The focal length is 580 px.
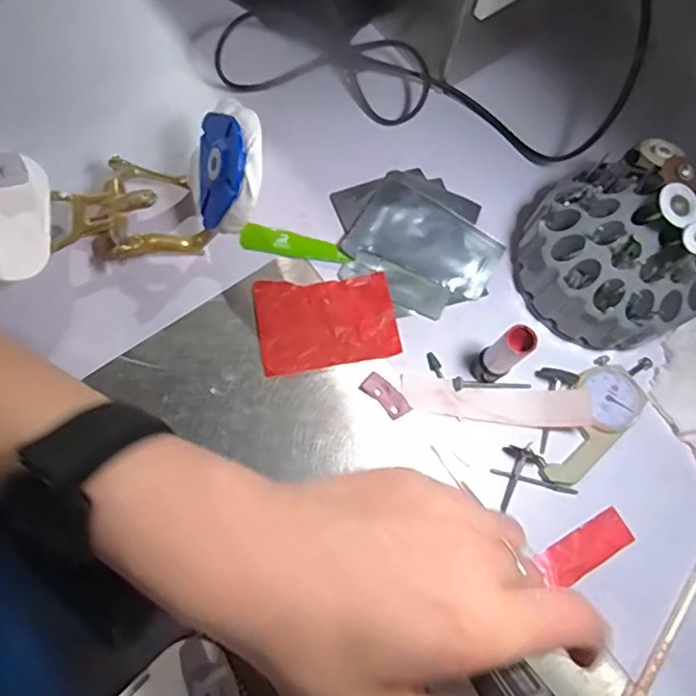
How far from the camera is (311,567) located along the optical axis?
205 mm

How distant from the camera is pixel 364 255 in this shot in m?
0.358

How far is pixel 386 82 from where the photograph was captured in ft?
1.309

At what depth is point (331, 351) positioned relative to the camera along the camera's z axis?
0.345 metres

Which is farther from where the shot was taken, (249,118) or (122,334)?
(122,334)

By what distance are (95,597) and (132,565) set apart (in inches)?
3.23

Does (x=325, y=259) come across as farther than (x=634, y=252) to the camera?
Yes

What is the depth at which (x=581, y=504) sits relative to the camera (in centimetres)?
33.1

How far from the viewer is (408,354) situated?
34.6 centimetres

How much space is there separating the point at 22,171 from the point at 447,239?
259mm

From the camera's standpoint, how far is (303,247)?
36.2cm

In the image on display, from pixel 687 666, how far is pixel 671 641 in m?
0.017

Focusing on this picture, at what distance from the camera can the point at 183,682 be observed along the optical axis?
0.267 metres

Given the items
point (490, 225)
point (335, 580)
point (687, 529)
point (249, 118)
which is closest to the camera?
point (335, 580)

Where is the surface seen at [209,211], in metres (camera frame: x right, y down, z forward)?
(-0.078, -0.077, 0.318)

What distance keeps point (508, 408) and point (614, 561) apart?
99 mm

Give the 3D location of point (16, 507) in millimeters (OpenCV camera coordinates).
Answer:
(-124, 59, 212)

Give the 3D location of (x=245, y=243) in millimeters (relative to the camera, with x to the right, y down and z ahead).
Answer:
(-65, -66, 359)

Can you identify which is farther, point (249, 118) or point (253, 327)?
point (253, 327)

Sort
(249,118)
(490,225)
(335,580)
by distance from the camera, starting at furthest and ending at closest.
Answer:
(490,225) → (249,118) → (335,580)

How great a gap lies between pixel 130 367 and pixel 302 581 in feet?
0.603

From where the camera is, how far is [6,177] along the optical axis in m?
0.314

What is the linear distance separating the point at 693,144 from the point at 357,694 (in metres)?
0.408
